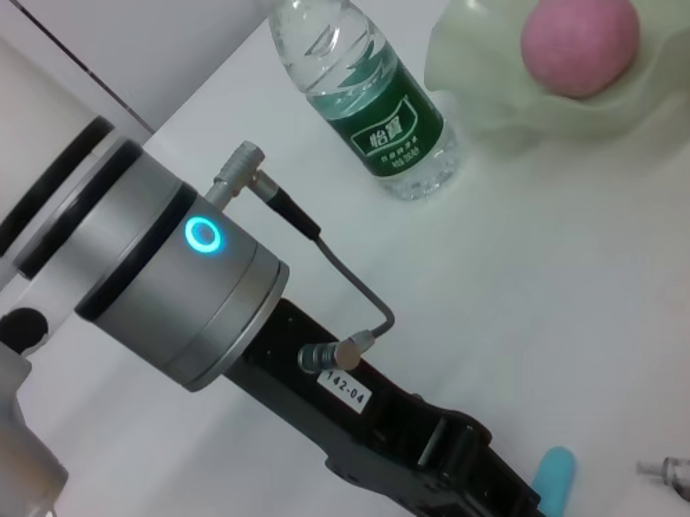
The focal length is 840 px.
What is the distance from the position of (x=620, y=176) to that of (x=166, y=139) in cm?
52.7

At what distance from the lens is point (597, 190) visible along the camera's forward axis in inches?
17.92

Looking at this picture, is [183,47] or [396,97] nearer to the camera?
[396,97]

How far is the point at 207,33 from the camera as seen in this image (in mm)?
931

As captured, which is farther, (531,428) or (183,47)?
(183,47)

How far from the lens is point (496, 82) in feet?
1.75

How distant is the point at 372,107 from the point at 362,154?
0.127 feet

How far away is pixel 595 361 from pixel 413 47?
14.27 inches

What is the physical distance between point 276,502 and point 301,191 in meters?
0.26

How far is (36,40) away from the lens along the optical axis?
861mm

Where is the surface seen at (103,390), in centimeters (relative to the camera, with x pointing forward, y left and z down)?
(63.2, 17.9, 9.7)

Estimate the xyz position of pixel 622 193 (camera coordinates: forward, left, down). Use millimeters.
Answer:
(443, -148, -35)

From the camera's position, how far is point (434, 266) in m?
0.50

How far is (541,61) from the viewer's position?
486mm

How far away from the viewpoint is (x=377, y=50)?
1.590 feet

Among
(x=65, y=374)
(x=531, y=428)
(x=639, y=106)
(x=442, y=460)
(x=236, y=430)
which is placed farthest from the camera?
(x=65, y=374)

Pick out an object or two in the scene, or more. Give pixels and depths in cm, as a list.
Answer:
- bottle (355, 86): 48.4 cm
- peach (579, 39): 46.6 cm
- fruit plate (487, 86): 52.0 cm

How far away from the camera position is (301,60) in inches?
18.86
